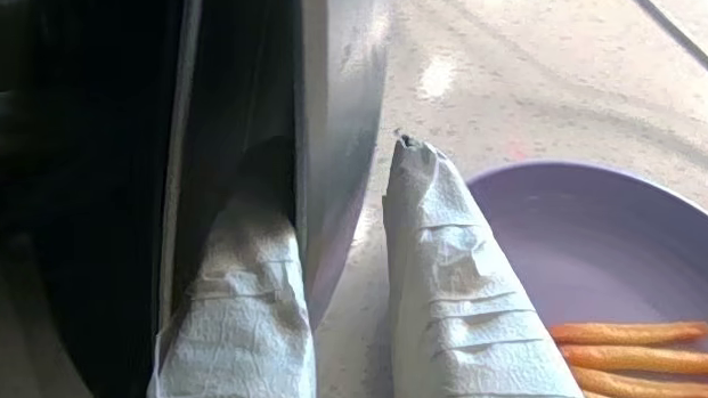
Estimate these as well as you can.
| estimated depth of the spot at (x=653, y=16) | 0.51 meters |
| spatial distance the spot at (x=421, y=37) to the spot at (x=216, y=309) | 0.38 meters |
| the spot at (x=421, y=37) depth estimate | 0.45 meters |
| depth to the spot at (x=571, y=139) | 0.42 meters |
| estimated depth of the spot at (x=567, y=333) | 0.34 meters |
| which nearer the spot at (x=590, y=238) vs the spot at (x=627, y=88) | The spot at (x=590, y=238) |
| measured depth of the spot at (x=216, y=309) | 0.09 meters |
